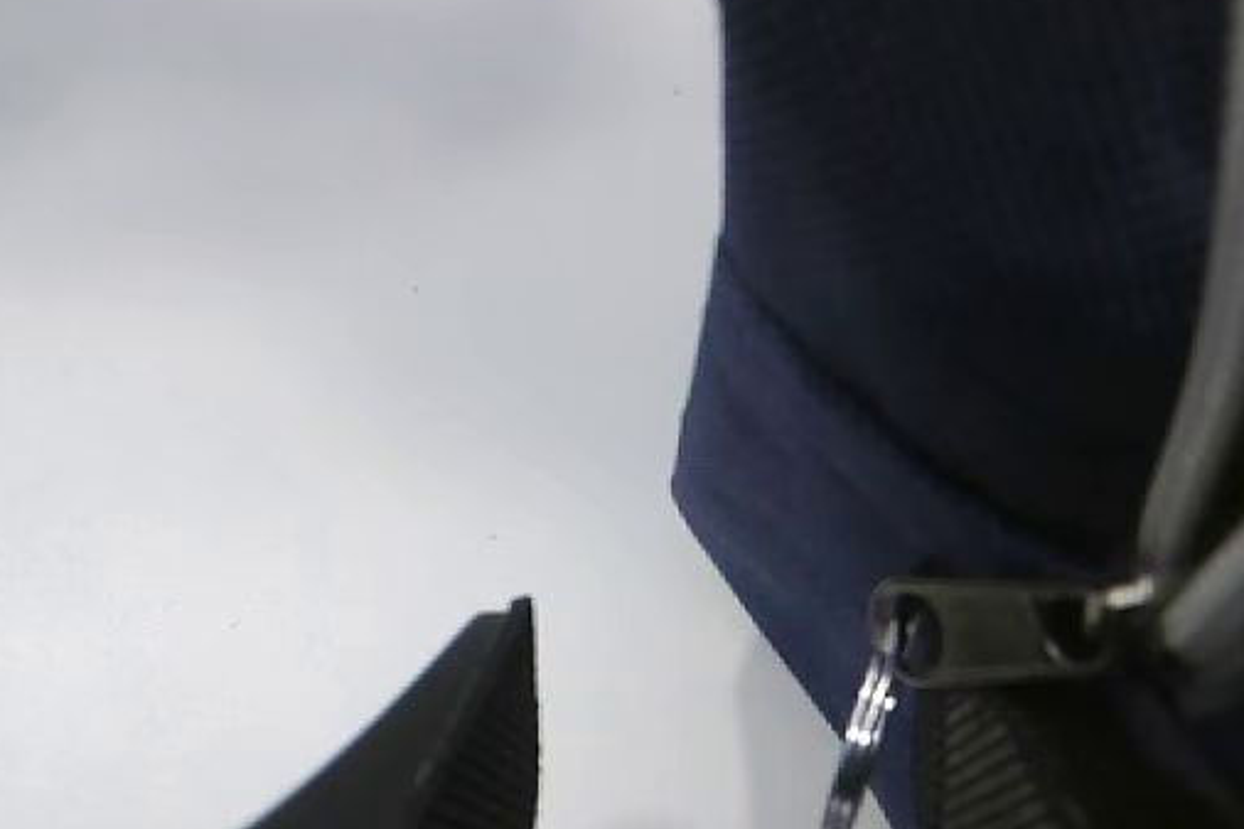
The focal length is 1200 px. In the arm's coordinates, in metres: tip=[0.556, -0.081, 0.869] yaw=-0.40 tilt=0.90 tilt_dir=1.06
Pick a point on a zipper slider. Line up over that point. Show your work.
Zipper slider: pixel (942, 635)
Spot straight below the gripper: (660, 802)
Offset right in the image ≈ 0.017 m
Offset up in the image ≈ -0.001 m
Image right, in the arm's axes = (cos(yaw), sin(yaw)) = (cos(-0.40), sin(-0.40)) = (0.921, -0.389)
Image up, in the arm's axes = (-sin(yaw), cos(yaw)) = (0.389, 0.921)
Move = offset right × image right + offset up × image up = 0.017 × (0.921, -0.389) + (-0.001) × (0.389, 0.921) = (0.015, -0.008) m
Target = tip + move = (0.556, -0.081) + (0.015, -0.008) = (0.571, -0.089) m
Distance to move = √(0.015² + (-0.008)²) = 0.017 m
Already lined up (within 0.02 m)? 0.017 < 0.02, so yes
